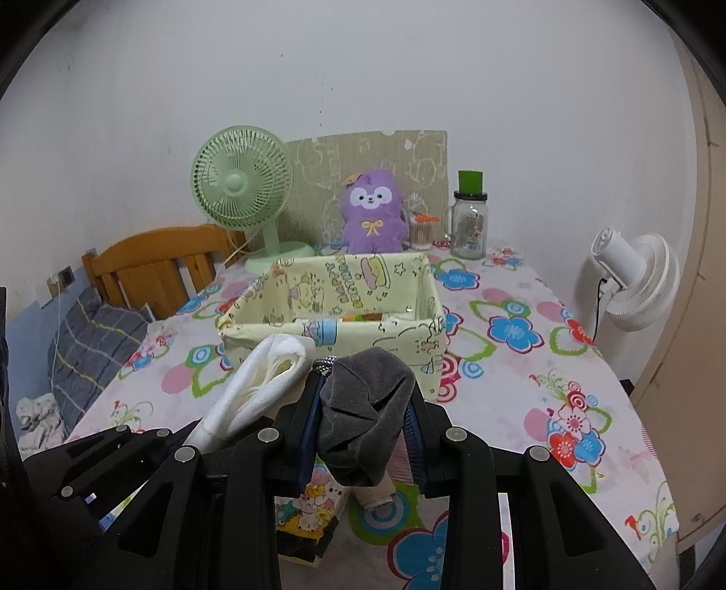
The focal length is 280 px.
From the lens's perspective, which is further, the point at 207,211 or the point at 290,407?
the point at 207,211

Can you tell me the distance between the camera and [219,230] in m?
0.687

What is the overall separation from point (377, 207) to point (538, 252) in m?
0.477

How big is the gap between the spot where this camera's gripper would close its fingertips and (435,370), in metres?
0.114

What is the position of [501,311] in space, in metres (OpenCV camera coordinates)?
(0.208, 0.000, 0.378)

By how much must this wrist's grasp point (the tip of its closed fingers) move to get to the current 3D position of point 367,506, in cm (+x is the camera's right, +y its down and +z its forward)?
(0.4, 10.4, 3.6)

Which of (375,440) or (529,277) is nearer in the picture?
(375,440)

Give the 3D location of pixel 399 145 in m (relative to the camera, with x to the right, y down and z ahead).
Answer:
(0.093, -0.395, 0.577)

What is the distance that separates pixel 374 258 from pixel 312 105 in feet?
1.640

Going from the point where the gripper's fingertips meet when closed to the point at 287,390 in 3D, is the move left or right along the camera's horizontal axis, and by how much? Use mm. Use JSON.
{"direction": "left", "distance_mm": 30}

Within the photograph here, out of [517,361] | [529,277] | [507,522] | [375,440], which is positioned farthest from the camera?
[529,277]

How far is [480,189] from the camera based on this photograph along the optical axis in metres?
0.485

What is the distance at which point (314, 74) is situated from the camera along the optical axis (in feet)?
1.612

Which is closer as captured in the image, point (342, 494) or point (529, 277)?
point (342, 494)

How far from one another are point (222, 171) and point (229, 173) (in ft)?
0.065

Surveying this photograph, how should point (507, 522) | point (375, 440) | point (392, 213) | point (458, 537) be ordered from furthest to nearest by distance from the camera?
point (392, 213)
point (507, 522)
point (375, 440)
point (458, 537)

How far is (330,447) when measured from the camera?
0.285 feet

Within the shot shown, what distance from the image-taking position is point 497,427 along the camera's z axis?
0.218 meters

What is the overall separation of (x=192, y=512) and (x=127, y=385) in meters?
0.393

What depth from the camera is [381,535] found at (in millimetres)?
151

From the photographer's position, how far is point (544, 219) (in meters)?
0.608

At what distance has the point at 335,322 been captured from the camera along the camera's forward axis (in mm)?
210

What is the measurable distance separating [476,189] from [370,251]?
0.839 ft

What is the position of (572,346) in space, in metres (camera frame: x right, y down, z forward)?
(0.282, 0.046, 0.291)

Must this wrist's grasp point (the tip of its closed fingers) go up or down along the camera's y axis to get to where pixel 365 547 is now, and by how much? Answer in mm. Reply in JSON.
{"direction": "down", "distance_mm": 128}

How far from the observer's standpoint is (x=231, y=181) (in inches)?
17.02

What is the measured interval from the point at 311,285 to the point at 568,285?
78.2 cm
